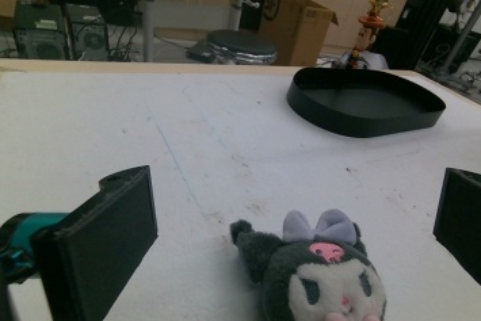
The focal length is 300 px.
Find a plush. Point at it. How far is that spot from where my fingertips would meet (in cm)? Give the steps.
Where the fingertips would meet: pixel (290, 182), depth ≈ 11.4 cm
Plush: pixel (317, 275), depth ≈ 14.6 cm
Ahead = object depth - fingertip depth = 14.6 - 11.4 = 3.2 cm
Right of the fingertips ≈ 1.6 cm
Down from the fingertips ≈ 4.9 cm
Distance = sqrt(ahead^2 + right^2 + down^2) = sqrt(3.2^2 + 1.6^2 + 4.9^2) = 6.1 cm
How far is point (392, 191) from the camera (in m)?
0.306
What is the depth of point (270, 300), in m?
0.151
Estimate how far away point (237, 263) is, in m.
0.199
